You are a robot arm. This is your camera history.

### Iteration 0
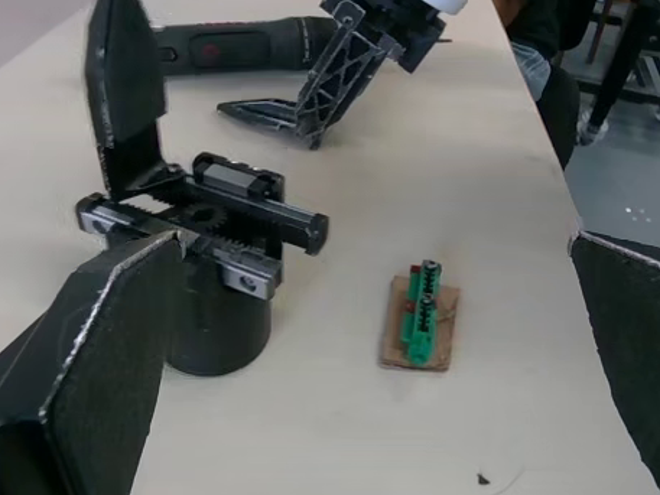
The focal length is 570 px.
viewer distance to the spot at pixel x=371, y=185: 12.2 inches.
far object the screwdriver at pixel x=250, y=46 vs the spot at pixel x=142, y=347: The screwdriver at pixel x=250, y=46.
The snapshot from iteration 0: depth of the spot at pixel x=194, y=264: 7.0 inches.
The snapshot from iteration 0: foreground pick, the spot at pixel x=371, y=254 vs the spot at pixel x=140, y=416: The spot at pixel x=140, y=416.

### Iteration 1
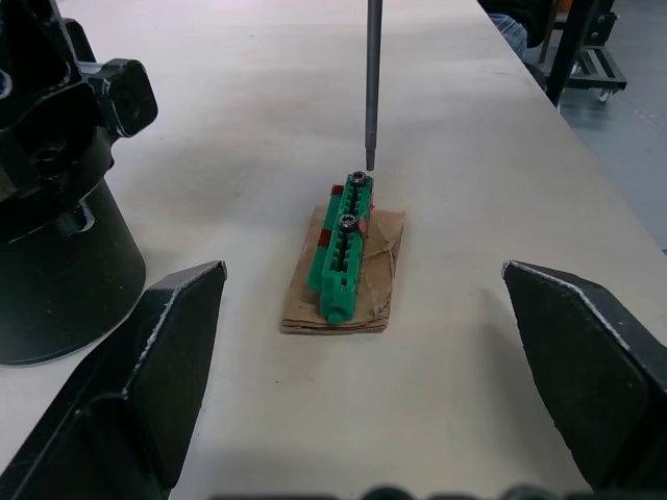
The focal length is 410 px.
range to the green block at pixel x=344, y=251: 4.3 inches.
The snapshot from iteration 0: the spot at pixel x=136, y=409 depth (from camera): 3.2 inches.
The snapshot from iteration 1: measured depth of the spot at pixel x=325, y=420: 3.6 inches.
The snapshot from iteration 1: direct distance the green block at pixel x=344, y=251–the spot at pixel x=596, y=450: 2.6 inches.
